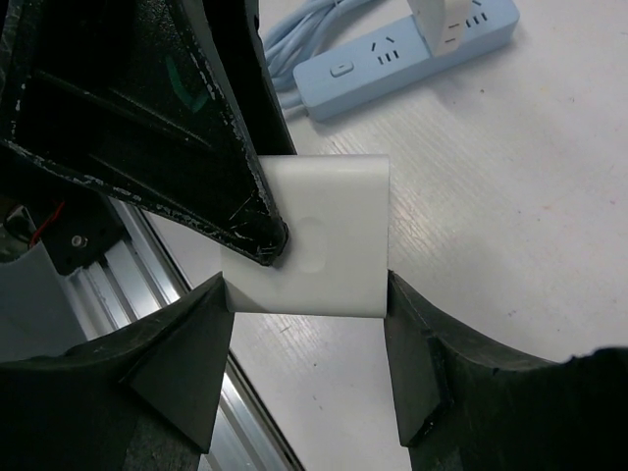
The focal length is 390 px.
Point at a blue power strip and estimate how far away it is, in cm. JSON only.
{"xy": [391, 58], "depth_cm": 29.7}
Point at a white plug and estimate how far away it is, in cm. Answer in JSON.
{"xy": [442, 19], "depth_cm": 24.9}
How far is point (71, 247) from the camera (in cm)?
34.0
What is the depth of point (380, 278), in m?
0.124
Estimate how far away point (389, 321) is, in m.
0.125
